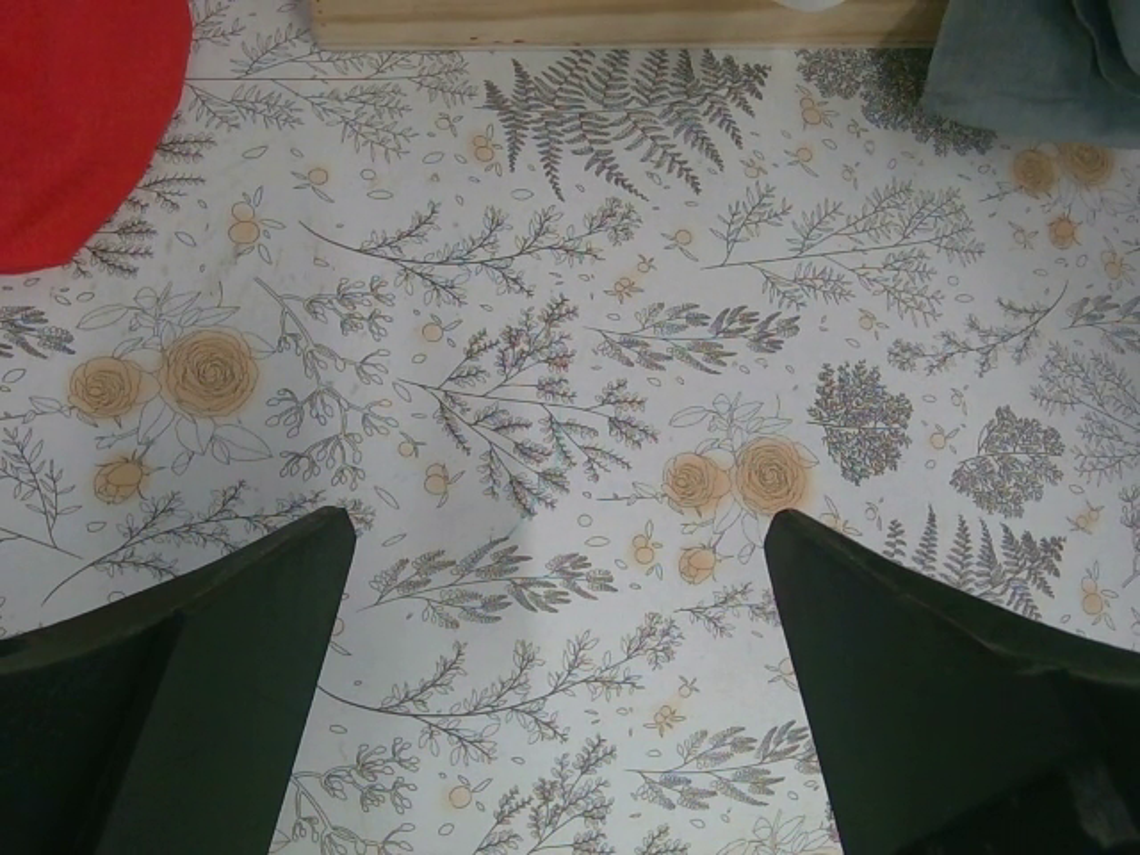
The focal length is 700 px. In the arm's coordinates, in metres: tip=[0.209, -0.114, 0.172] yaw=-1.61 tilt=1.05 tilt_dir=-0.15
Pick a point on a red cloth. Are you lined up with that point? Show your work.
Red cloth: at (93, 70)
Where the gripper would land if lowered straight down: (491, 537)
Gap right in the image ≈ -0.167 m
Gap up in the image ≈ 0.186 m
Image right, in the arm's axes = (cos(yaw), sin(yaw)) = (cos(-1.61), sin(-1.61)) = (-0.039, -0.999)
Image up, in the arm's axes = (-sin(yaw), cos(yaw)) = (0.999, -0.039)
Move = gap right · image right + gap up · image up = -0.167 · (-0.039, -0.999) + 0.186 · (0.999, -0.039) = (0.192, 0.160) m
Target = tip + move = (0.209, -0.114) + (0.192, 0.160) = (0.401, 0.046) m
Length of the move = √(0.192² + 0.160²) = 0.250 m
Lined up (within 0.02 m)? 0.250 ≥ 0.02, so no
